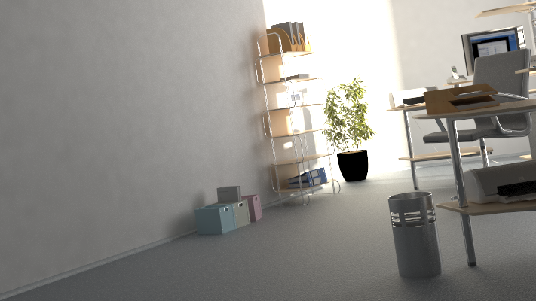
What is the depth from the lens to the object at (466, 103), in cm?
332.8
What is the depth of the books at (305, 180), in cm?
625.6
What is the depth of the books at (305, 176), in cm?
626.4
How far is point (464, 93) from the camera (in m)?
3.299
